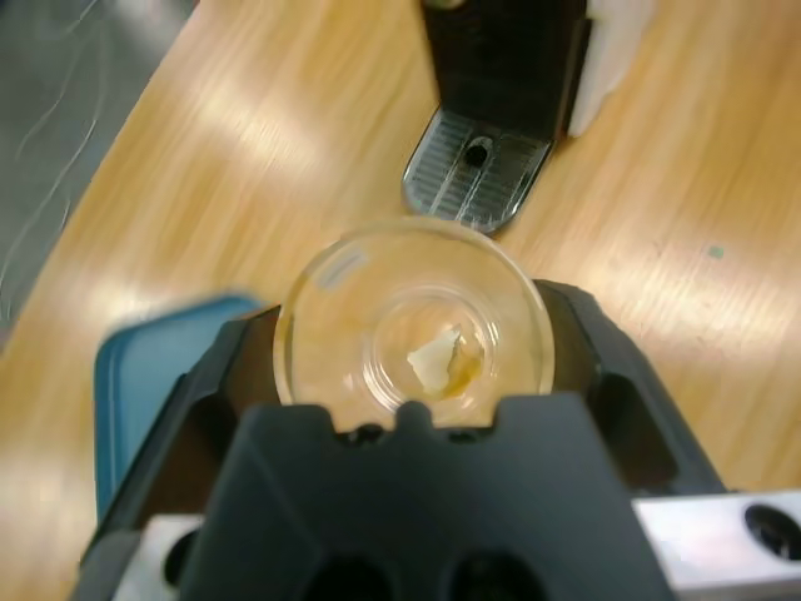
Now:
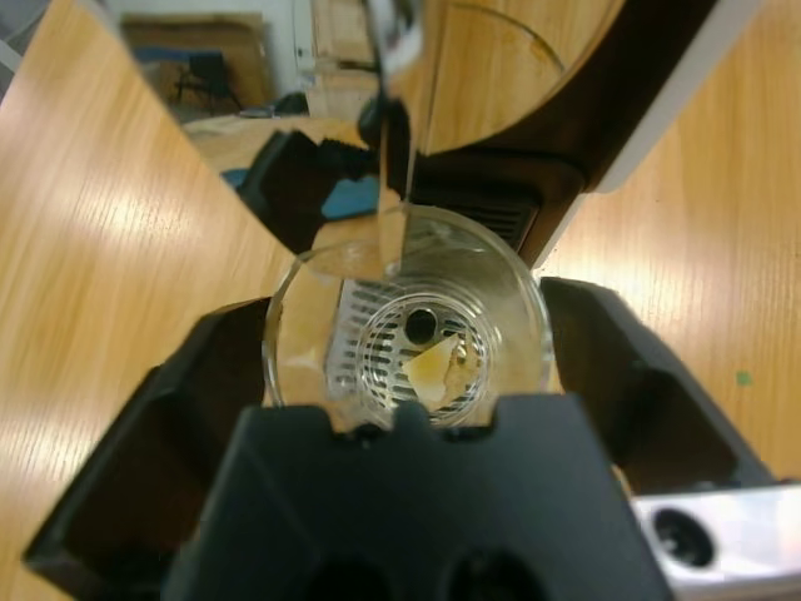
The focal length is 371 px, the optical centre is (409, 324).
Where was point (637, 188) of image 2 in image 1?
[679, 96]
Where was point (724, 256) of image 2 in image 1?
[733, 159]
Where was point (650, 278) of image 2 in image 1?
[665, 165]
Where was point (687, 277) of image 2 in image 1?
[696, 169]
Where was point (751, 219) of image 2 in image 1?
[767, 137]
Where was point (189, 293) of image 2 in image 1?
[323, 121]
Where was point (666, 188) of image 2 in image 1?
[703, 100]
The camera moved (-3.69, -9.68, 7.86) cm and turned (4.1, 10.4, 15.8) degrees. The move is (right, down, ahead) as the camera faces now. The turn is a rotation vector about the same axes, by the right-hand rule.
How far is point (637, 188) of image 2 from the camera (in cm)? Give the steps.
Match in image 1: (679, 96)
Lens distortion: small
Corrected for the turn = (679, 96) rotated by (-4.1, -10.4, -15.8) degrees = (522, 102)
Disparity in x = 522 - 637 = -115 px
Pixels from centre = 522 - 409 = 113 px
Depth = (focal length * move right - pixels from centre * move ahead) / disparity = (371 * (-3.69) - 113 * 7.86) / (-115) = (-1368.99 - 888.18) / (-115) = -2257.17 / (-115) = 19.6 cm
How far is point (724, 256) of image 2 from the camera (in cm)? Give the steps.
Match in image 1: (733, 159)
Lens distortion: small
Corrected for the turn = (733, 159) rotated by (-4.1, -10.4, -15.8) degrees = (579, 145)
Disparity in x = 579 - 724 = -145 px
Pixels from centre = 579 - 409 = 170 px
Depth = (focal length * move right - pixels from centre * move ahead) / disparity = (371 * (-3.69) - 170 * 7.86) / (-145) = (-1368.99 - 1336.2) / (-145) = -2705.19 / (-145) = 18.7 cm
